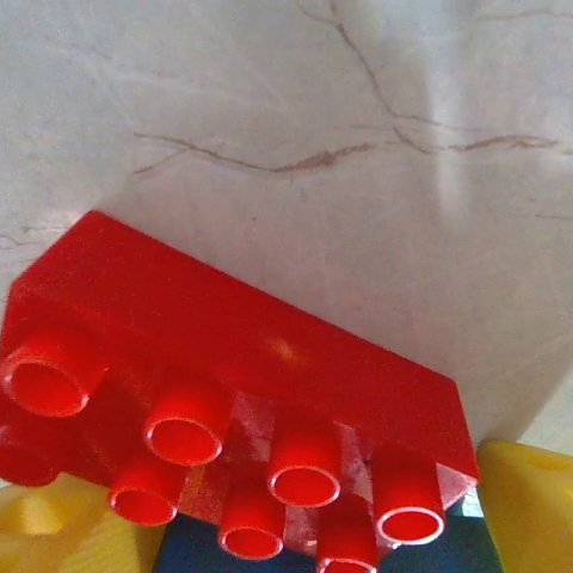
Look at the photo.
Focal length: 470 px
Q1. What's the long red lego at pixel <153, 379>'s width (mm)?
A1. Roughly 35 mm

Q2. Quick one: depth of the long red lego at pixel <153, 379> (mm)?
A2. Roughly 56 mm

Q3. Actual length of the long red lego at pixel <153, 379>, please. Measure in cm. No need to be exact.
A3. Roughly 6 cm

